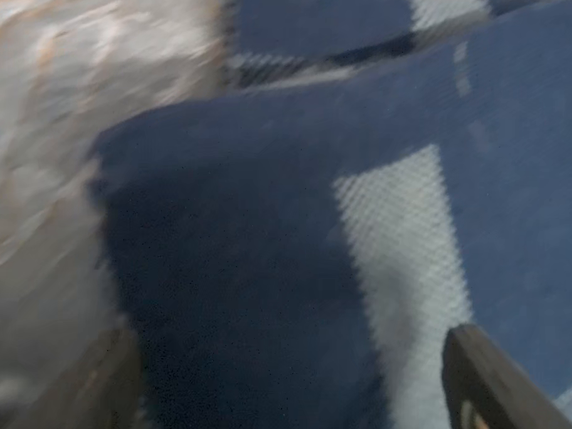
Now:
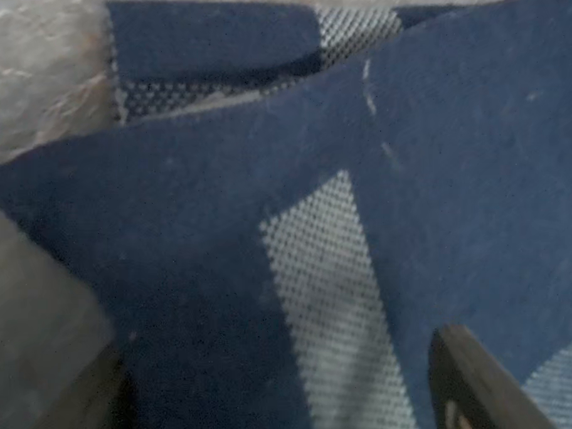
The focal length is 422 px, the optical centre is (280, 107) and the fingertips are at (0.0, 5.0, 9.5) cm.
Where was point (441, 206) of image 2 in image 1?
[521, 188]
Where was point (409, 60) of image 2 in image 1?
[499, 46]
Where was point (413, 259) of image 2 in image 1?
[493, 235]
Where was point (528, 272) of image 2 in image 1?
out of view
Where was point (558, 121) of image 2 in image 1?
out of view
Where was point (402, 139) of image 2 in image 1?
[488, 121]
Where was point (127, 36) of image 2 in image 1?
[247, 8]
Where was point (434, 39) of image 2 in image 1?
[523, 27]
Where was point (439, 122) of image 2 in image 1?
[528, 103]
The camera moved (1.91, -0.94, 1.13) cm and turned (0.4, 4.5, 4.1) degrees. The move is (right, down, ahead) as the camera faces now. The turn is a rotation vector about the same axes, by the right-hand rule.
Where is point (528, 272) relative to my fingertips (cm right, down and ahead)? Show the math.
In image 1: out of view, so can't triangulate
Depth by eye ≈ 12.6 cm
Right of the camera ≈ 7.4 cm
Down from the camera ≈ 4.6 cm
Offset = (right, down, depth) - fingertips = (7.4, 4.6, 12.6) - (0.0, 5.0, 9.5) = (7.4, -0.4, 3.1) cm
Would closing now pinch that exact spot? no
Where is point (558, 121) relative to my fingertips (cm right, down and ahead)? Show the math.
In image 1: out of view, so can't triangulate
Depth by eye ≈ 14.2 cm
Right of the camera = (x - centre x) * depth / focal length = (558 - 280) * 14.2 / 422 = 9.4 cm
Down from the camera = (y - centre y) * depth / focal length = (121 - 107) * 14.2 / 422 = 0.5 cm
Offset = (right, down, depth) - fingertips = (9.4, 0.5, 14.2) - (0.0, 5.0, 9.5) = (9.4, -4.5, 4.7) cm
Would closing now pinch that exact spot? no
